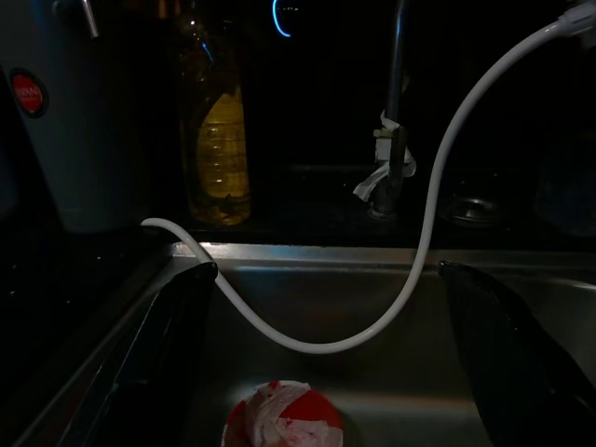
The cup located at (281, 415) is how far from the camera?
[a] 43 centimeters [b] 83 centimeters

a

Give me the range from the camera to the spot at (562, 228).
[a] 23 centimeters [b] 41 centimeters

b

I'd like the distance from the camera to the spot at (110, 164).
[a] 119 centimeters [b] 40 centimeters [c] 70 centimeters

b

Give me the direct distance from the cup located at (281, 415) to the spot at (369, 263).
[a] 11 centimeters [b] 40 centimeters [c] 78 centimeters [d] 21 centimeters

d

